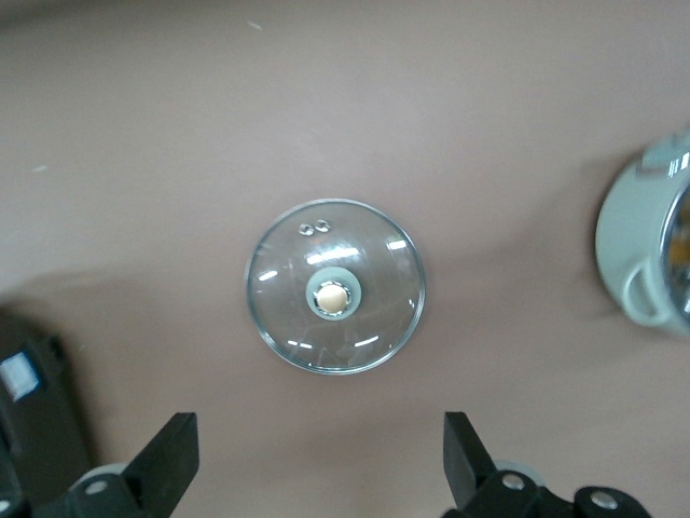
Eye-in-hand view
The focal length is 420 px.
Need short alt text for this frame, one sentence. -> A round clear lid with a pale knob sits on a plain beige surface, with black gripper fingers at the bottom edge.
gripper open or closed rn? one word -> Open
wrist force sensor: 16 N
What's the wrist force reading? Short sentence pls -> The wrist force sensor reads 16 N.
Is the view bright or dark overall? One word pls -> Bright
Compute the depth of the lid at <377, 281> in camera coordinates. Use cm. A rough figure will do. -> 56 cm
